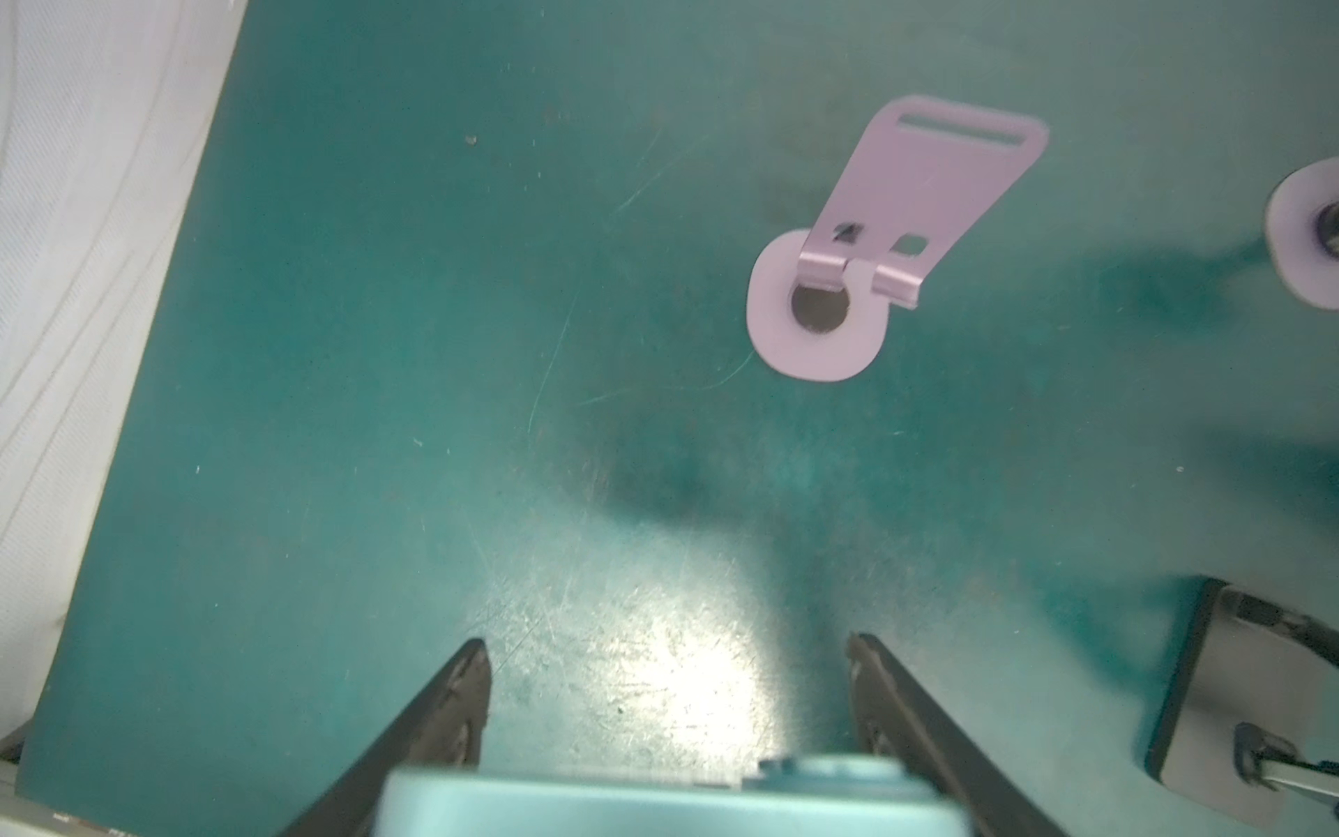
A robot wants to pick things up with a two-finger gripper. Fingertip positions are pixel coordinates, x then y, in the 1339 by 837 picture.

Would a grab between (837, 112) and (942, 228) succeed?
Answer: No

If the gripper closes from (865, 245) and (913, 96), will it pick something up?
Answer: Yes

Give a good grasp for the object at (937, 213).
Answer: [[824, 151], [1009, 204]]

